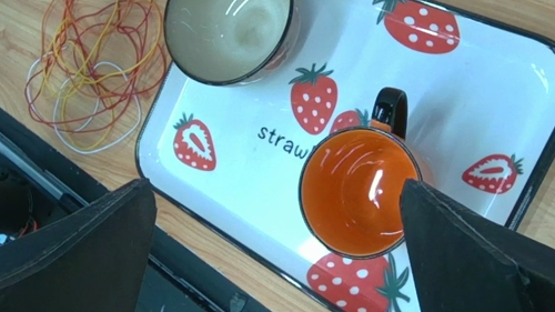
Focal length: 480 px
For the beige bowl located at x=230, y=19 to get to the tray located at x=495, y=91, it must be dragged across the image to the right.
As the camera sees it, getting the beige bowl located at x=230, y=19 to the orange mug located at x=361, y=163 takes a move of 115 mm right, 136 mm down and 72 mm back.
